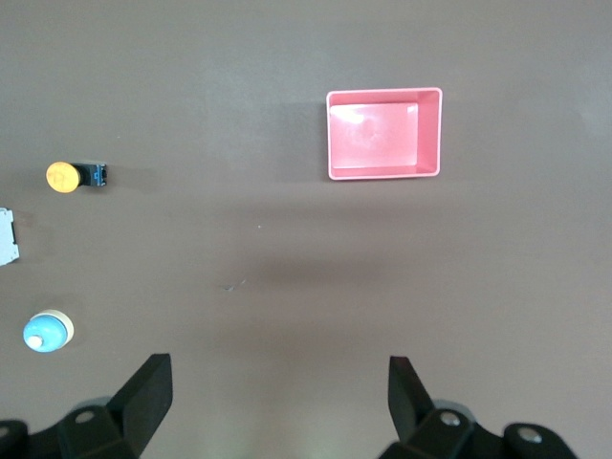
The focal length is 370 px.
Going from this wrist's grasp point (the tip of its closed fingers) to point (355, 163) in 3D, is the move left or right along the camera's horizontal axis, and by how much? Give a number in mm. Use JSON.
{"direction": "right", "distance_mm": 79}

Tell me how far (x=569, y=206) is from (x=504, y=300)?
17.6 cm

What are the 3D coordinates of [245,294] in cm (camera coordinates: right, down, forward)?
(-9.9, 9.9, 58.2)

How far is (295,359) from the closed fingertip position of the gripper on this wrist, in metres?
0.470

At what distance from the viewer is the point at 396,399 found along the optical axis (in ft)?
0.444

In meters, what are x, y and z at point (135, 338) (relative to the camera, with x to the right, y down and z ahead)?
(-0.280, 0.173, 0.595)

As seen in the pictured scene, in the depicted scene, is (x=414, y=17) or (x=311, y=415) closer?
(x=414, y=17)

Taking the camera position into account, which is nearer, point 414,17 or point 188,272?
point 414,17

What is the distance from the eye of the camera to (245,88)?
1.689 ft

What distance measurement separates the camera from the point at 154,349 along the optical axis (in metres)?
0.600

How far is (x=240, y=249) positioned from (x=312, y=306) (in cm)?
14.5

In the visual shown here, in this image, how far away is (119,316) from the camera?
1.921 feet

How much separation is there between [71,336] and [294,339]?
0.357 meters

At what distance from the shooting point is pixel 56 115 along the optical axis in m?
0.516

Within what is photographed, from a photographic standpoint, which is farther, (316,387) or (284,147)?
(316,387)

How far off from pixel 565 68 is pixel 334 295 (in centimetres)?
46.9

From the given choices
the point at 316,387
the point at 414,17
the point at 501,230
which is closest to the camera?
the point at 414,17

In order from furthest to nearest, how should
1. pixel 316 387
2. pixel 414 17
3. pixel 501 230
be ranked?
pixel 316 387 > pixel 501 230 > pixel 414 17

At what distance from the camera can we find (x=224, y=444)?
643mm

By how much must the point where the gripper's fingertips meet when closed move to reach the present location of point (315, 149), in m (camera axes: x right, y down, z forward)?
(0.020, -0.177, 0.372)

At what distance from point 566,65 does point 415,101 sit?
8.70 inches

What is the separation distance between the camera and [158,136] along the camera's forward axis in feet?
1.726

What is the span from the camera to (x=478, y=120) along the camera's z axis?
53.2cm

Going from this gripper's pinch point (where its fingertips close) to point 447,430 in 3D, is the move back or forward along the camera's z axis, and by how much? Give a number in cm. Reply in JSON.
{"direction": "back", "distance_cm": 6.4}

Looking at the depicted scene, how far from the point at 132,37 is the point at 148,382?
1.699ft

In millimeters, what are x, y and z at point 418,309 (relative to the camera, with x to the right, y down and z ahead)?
(177, 126, 595)

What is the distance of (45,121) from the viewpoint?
1.698 feet
